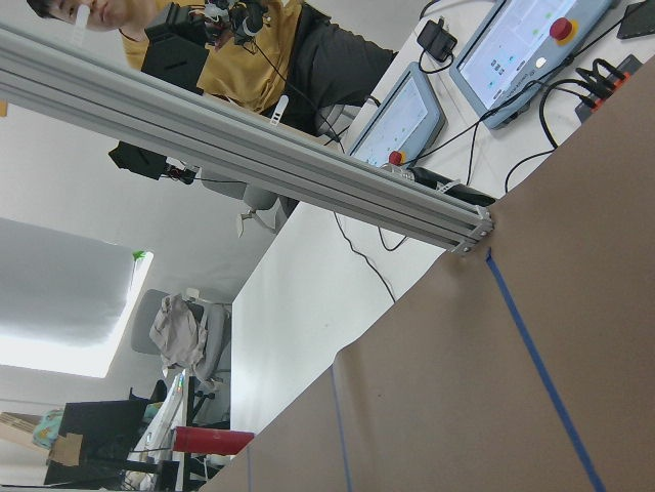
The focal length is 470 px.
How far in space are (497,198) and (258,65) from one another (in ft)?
3.359

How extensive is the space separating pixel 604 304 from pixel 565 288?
0.151 ft

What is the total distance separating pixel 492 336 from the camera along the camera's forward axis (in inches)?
22.43

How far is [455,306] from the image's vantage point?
635 millimetres

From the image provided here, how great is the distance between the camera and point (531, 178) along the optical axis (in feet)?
1.893

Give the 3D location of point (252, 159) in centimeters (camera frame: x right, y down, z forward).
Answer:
(-7.7, -8.6, 47.7)

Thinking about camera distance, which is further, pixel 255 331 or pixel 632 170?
pixel 255 331

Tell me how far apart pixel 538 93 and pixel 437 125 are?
0.220 metres

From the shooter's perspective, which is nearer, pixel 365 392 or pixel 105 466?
pixel 365 392

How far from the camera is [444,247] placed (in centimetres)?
62.0

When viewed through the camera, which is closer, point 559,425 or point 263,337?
point 559,425

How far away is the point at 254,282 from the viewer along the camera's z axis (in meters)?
1.694

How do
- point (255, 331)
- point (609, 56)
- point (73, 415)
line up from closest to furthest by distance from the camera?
point (609, 56) → point (255, 331) → point (73, 415)

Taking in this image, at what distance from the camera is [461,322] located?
62.0cm

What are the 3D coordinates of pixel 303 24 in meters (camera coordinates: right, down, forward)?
(-0.080, -0.692, 1.487)

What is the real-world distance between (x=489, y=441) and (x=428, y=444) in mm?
104

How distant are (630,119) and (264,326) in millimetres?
1205

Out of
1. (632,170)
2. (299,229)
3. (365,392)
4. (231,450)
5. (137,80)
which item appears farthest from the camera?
(299,229)

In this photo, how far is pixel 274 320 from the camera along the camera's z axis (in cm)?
144.0

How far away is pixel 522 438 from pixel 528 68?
0.539 m

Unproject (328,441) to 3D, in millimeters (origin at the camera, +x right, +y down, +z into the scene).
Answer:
(-1, 344, 828)

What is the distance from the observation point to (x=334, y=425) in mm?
824

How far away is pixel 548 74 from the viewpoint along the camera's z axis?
27.38 inches
